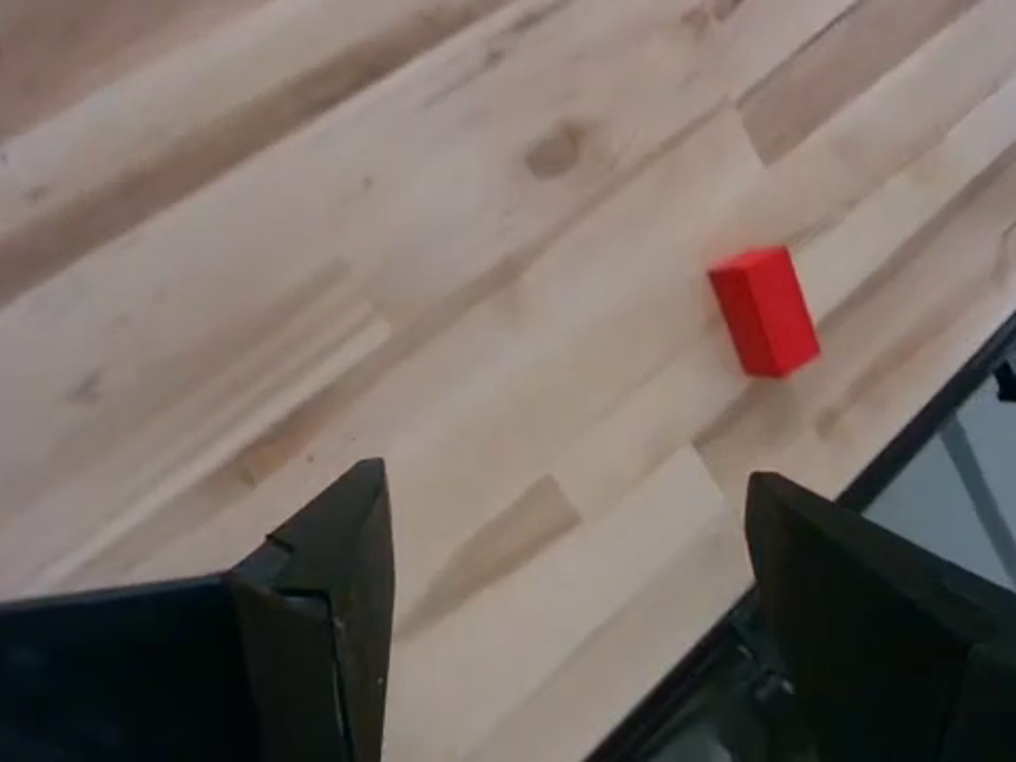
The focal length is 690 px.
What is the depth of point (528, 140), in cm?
30.5
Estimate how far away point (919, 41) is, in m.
0.395
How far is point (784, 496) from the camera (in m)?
0.095
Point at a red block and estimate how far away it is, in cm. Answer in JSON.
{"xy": [758, 293], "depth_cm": 32.7}
